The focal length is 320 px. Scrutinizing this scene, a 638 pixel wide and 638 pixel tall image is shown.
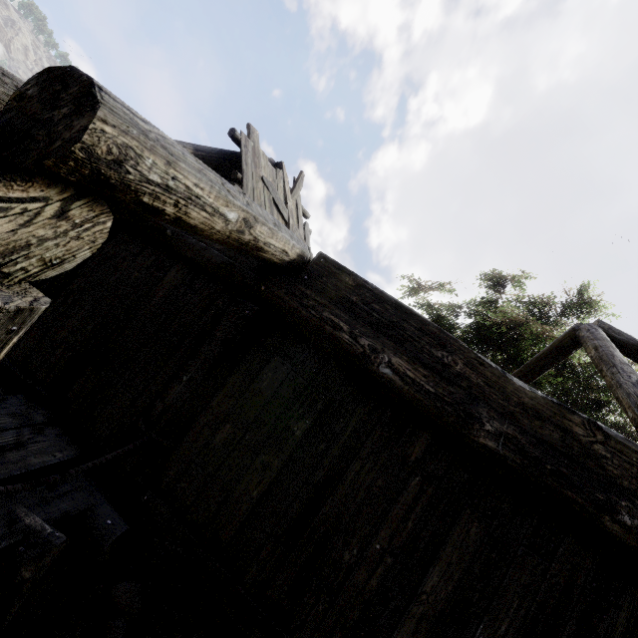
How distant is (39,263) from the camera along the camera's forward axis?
146cm

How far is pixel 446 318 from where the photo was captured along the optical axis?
16984 millimetres

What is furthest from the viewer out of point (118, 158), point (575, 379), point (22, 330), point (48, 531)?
point (575, 379)

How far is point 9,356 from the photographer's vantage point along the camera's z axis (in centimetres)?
371

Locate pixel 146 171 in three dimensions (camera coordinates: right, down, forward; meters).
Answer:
(-0.76, -0.64, 1.39)

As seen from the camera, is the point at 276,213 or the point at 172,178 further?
the point at 276,213

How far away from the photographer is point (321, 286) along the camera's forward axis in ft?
10.8

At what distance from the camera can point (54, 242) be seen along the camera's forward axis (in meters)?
1.46

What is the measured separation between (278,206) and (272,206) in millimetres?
380

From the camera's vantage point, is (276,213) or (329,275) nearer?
(329,275)

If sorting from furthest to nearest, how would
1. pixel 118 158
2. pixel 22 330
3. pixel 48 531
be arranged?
pixel 48 531 → pixel 22 330 → pixel 118 158

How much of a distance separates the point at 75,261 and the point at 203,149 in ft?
22.0

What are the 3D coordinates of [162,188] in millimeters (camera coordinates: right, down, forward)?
(-741, -618, 1516)

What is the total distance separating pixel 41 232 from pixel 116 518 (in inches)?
104

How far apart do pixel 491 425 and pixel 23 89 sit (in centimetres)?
349

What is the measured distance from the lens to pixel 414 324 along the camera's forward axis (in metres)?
3.12

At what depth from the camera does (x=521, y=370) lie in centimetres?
862

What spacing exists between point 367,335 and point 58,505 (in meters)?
2.98

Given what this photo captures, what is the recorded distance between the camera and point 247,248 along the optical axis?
254cm

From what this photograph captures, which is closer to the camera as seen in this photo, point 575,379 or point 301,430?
point 301,430

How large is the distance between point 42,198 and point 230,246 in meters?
1.22

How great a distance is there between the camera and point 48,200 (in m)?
1.35

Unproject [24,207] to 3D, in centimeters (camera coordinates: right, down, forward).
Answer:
(-119, -45, 129)
